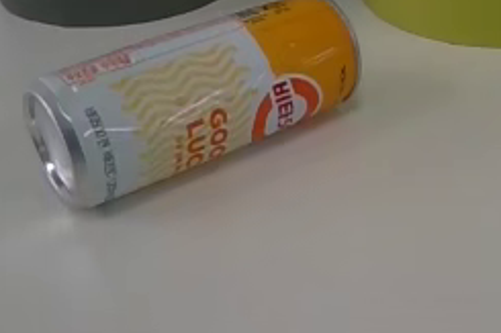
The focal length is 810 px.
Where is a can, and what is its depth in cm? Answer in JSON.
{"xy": [197, 99], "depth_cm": 30.7}
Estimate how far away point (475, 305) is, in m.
0.265
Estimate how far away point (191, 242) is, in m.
0.297
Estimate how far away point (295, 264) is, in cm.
28.5
